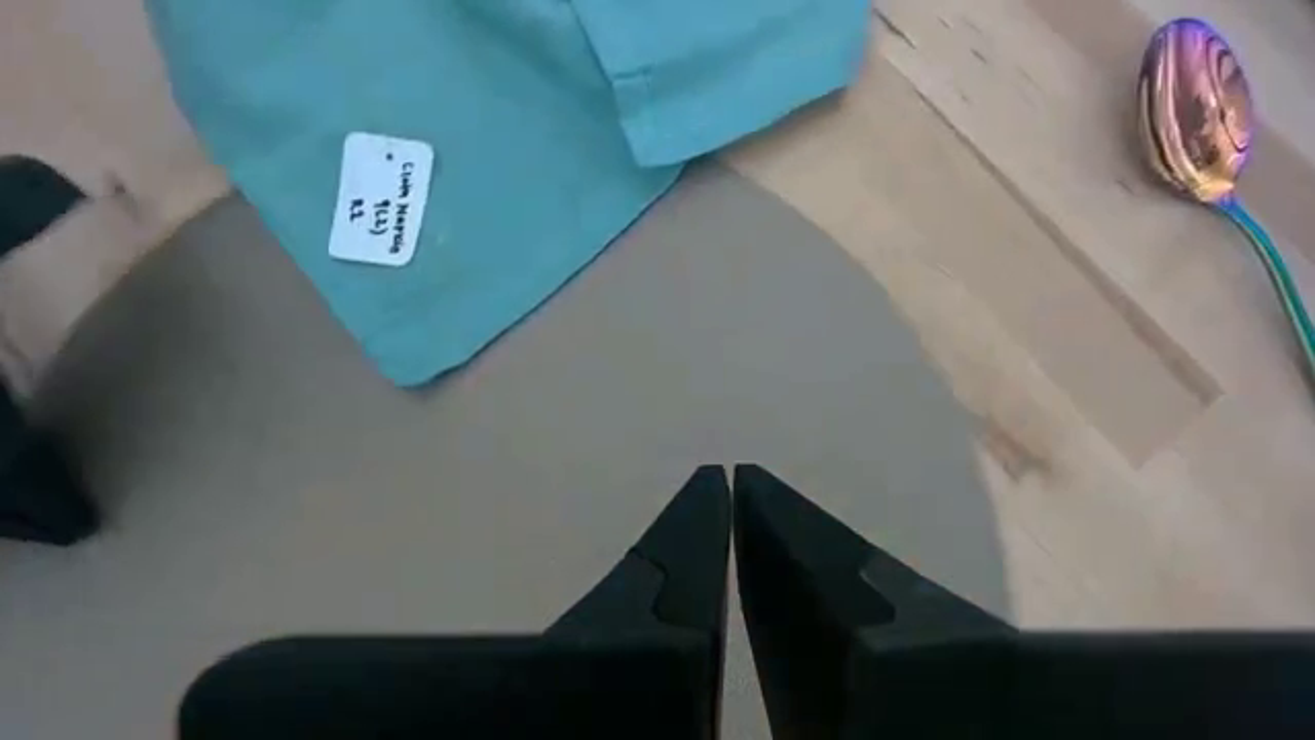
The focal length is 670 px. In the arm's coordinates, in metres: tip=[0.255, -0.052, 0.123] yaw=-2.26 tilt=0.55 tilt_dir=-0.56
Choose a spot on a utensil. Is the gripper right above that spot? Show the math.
Utensil: pixel (1194, 93)
Where the gripper would land: (720, 492)
Gap right in the picture: about 0.169 m
Gap up in the picture: about 0.138 m
Picture right, in the arm's axes = (cos(yaw), sin(yaw)) = (cos(-2.26), sin(-2.26)) = (-0.636, -0.772)
Picture up, in the arm's axes = (-sin(yaw), cos(yaw)) = (0.772, -0.636)
Move = gap right * picture right + gap up * picture up = 0.169 * (-0.636, -0.772) + 0.138 * (0.772, -0.636) = (-0.001, -0.218) m
New position = tip + move = (0.255, -0.052) + (-0.001, -0.218) = (0.254, -0.270) m
Length of the move = sqrt((-0.001)^2 + (-0.218)^2) = 0.218 m
Lined up (within 0.02 m)? 0.218 >= 0.02, so no
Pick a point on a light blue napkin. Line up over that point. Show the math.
Light blue napkin: pixel (564, 95)
Where the gripper would land: (720, 492)
Gap right in the picture: about -0.060 m
Gap up in the picture: about 0.156 m
Picture right, in the arm's axes = (cos(yaw), sin(yaw)) = (cos(-2.26), sin(-2.26)) = (-0.636, -0.772)
Picture up, in the arm's axes = (-sin(yaw), cos(yaw)) = (0.772, -0.636)
Move = gap right * picture right + gap up * picture up = -0.060 * (-0.636, -0.772) + 0.156 * (0.772, -0.636) = (0.159, -0.053) m
New position = tip + move = (0.255, -0.052) + (0.159, -0.053) = (0.414, -0.105) m
Length of the move = sqrt(0.159^2 + (-0.053)^2) = 0.168 m
Already lined up (within 0.02 m)? 0.168 >= 0.02, so no
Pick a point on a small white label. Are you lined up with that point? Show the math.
Small white label: pixel (385, 163)
Where the gripper would land: (720, 492)
Gap right in the picture: about -0.130 m
Gap up in the picture: about 0.128 m
Picture right, in the arm's axes = (cos(yaw), sin(yaw)) = (cos(-2.26), sin(-2.26)) = (-0.636, -0.772)
Picture up, in the arm's axes = (-sin(yaw), cos(yaw)) = (0.772, -0.636)
Move = gap right * picture right + gap up * picture up = -0.130 * (-0.636, -0.772) + 0.128 * (0.772, -0.636) = (0.181, 0.019) m
New position = tip + move = (0.255, -0.052) + (0.181, 0.019) = (0.436, -0.033) m
Length of the move = sqrt(0.181^2 + 0.019^2) = 0.182 m
Lined up (within 0.02 m)? 0.182 >= 0.02, so no
